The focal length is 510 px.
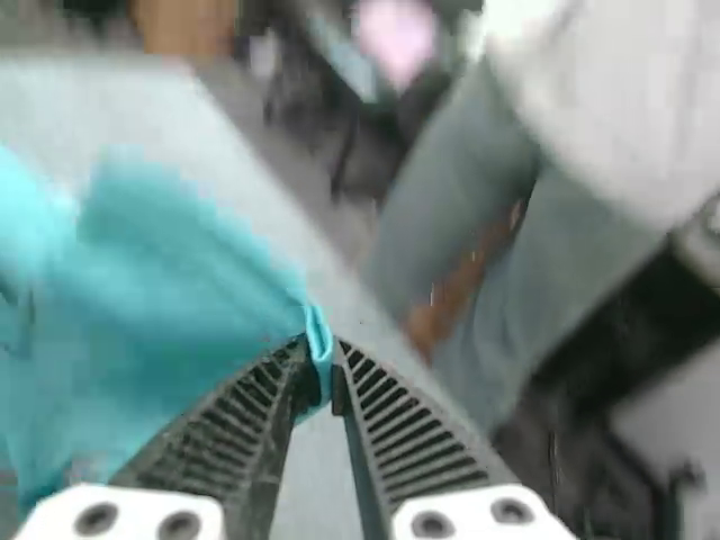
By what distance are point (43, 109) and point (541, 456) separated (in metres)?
1.494

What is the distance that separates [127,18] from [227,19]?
1.593 feet

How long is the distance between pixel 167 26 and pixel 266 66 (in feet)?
1.771

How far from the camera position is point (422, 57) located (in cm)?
206.3

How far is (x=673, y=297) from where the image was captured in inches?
48.27

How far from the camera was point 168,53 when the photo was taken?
2.299 metres

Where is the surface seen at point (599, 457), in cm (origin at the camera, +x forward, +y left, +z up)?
(157.3, -75.2, -59.2)

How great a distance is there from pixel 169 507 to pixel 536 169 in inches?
24.22

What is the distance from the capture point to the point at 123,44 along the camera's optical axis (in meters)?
2.082

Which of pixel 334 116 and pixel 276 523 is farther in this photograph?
pixel 334 116

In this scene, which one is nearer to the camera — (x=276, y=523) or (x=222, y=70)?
(x=276, y=523)

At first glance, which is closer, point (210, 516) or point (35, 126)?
point (210, 516)

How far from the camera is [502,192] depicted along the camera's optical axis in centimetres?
65.0

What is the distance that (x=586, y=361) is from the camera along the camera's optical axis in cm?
145.7

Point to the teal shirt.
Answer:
(147, 291)

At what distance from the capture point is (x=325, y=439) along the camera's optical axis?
1.517 feet

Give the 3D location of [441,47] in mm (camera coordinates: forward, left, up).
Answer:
(2011, -344, 848)

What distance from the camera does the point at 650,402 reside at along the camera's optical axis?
1.461 meters
